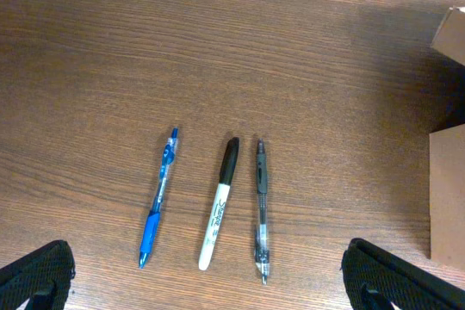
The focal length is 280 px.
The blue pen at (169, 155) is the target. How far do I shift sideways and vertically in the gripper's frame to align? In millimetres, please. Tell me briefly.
Shift 44 mm to the left and 54 mm down.

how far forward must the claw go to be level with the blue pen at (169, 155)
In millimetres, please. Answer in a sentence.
Along where the gripper points, the separation between its tips and the blue pen at (169, 155) is 187 mm.

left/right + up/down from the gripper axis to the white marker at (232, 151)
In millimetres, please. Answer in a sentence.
The gripper should go 20 mm to the right and 51 mm down.

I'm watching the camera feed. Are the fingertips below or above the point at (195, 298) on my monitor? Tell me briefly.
The fingertips appear above the point at (195, 298) in the image.

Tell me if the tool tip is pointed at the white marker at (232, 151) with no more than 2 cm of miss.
No.

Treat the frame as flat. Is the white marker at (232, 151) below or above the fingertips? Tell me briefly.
The white marker at (232, 151) appears above the fingertips in the frame.

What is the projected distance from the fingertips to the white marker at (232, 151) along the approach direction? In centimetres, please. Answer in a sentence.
The forward distance from the fingertips along the gripper's axis to the white marker at (232, 151) is 18.9 cm.

